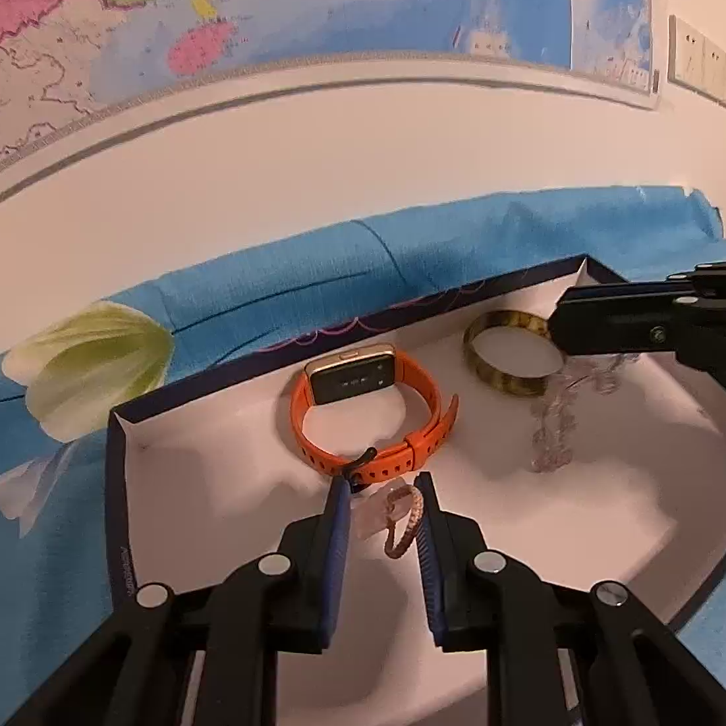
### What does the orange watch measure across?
0.068 m

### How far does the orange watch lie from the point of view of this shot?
0.186 m

